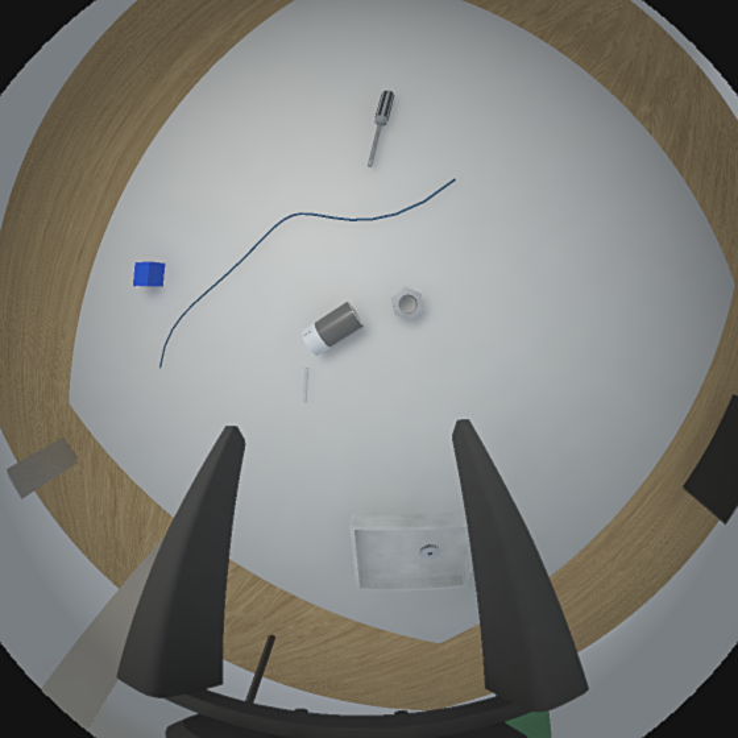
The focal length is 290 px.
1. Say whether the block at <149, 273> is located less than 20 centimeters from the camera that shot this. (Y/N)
N
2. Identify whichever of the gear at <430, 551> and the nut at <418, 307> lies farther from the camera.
The gear.
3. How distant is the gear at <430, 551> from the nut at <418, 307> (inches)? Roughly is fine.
About 14 inches, straight-line.
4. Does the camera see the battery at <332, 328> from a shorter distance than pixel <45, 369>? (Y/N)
Y
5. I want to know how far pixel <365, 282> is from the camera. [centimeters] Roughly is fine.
Somewhere near 31 centimeters.
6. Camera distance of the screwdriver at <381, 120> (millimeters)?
It's 250 millimeters away.
